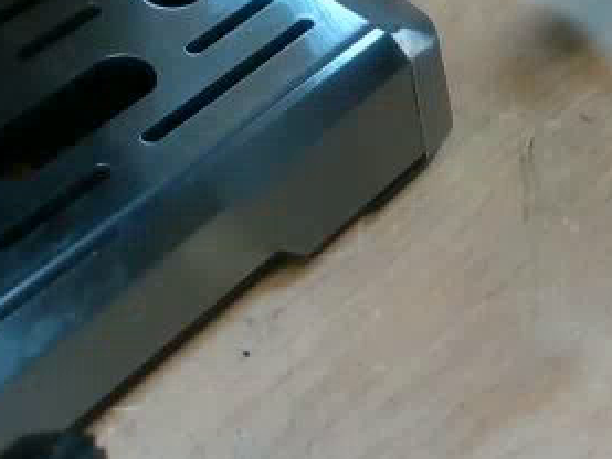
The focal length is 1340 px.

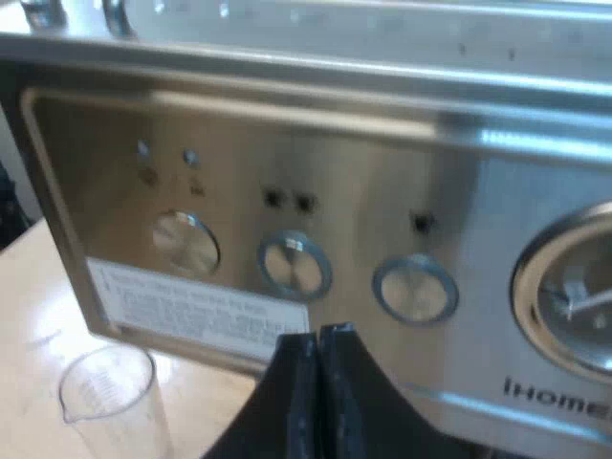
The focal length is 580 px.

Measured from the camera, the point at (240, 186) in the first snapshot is 356 mm away.
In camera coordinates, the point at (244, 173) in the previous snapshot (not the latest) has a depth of 357 mm.
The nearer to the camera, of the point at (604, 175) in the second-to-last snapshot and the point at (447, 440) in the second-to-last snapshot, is the point at (447, 440) in the second-to-last snapshot.
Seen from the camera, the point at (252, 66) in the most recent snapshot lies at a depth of 119 mm.
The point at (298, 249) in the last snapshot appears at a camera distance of 140 mm.
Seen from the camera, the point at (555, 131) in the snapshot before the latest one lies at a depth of 446 mm.
